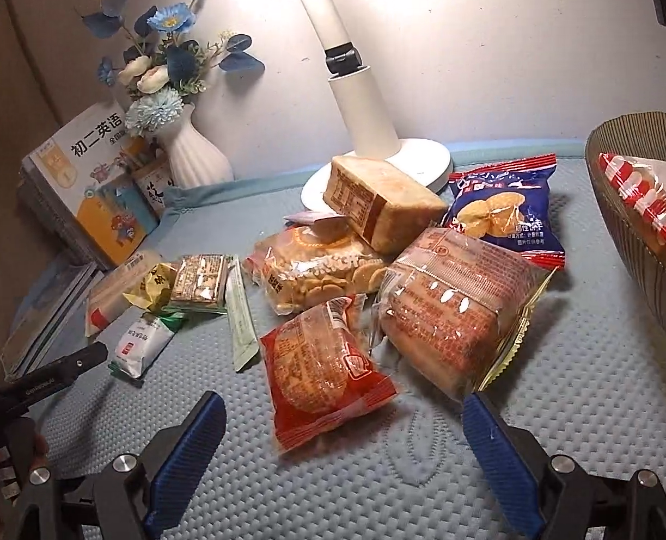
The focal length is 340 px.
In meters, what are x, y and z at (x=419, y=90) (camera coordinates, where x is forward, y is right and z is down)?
(0.345, 0.098, -0.213)

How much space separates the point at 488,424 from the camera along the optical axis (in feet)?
0.276

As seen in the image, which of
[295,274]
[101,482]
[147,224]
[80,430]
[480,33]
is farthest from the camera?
[147,224]

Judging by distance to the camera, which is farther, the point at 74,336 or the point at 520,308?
the point at 74,336

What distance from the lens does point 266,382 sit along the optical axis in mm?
191

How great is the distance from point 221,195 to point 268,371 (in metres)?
0.369

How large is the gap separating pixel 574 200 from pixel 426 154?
0.153 metres

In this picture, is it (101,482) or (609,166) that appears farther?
(609,166)

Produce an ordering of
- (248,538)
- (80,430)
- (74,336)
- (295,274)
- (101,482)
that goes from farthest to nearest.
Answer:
(74,336)
(80,430)
(295,274)
(248,538)
(101,482)

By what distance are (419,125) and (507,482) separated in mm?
392

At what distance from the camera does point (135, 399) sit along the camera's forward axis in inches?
8.87

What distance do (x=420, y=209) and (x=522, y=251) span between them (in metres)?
0.066

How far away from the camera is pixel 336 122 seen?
0.419 meters

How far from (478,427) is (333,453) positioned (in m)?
0.079

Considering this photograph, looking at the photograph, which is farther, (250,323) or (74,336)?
(74,336)

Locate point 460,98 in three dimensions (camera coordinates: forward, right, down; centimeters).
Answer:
(33.2, 14.4, -20.2)

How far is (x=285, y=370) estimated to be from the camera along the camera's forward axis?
0.161 metres

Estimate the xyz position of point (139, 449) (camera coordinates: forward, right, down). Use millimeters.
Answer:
(184, -140, 123)

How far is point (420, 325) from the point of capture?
14.1 centimetres

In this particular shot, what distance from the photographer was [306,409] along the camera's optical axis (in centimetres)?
14.3

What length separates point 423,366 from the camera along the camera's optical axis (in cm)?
13.9

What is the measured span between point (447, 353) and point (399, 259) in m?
0.058

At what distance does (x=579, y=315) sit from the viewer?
142mm
